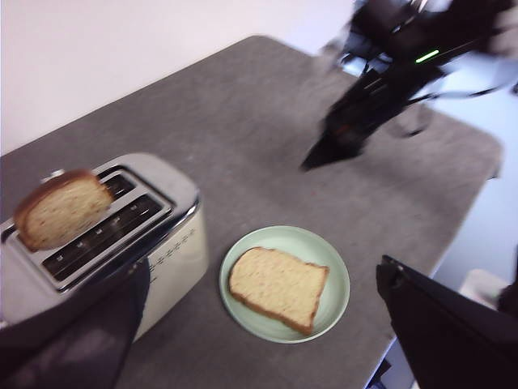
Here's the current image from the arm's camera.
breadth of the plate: 7.8 in.
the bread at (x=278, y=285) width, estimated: 5.4 in.
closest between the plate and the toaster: The toaster.
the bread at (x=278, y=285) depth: 21.9 in.
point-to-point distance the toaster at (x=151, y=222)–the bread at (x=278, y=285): 8.7 in.
